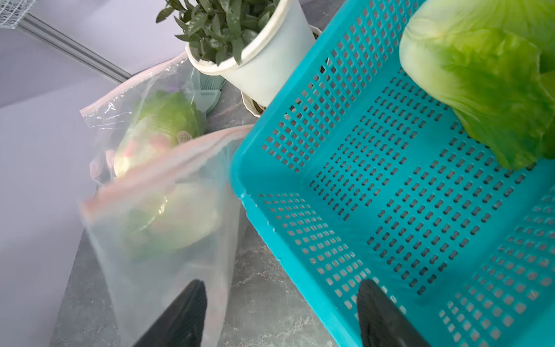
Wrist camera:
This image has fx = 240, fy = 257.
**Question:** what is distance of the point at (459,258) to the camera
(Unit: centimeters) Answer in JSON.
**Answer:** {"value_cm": 23.3}

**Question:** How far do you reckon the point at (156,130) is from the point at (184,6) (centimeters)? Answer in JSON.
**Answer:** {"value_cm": 16.5}

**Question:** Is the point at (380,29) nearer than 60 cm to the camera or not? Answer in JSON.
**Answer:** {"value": true}

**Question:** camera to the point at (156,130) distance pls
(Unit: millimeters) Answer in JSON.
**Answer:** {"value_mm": 359}

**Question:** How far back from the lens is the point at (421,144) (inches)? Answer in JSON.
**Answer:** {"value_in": 10.7}

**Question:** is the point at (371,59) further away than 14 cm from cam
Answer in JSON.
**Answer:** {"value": true}

